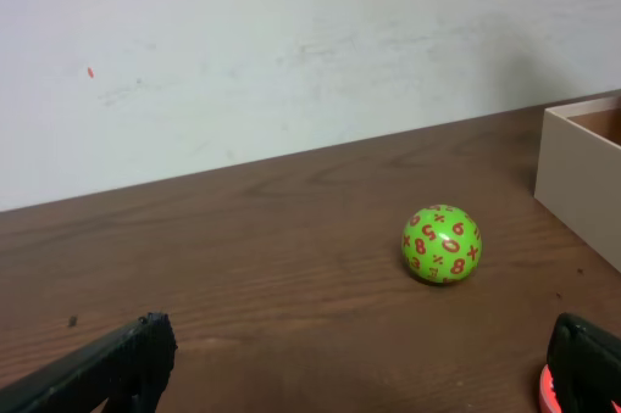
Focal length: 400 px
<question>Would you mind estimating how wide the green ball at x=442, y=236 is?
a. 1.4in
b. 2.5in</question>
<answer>b</answer>
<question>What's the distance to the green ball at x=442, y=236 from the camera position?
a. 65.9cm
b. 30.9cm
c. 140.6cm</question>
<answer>b</answer>
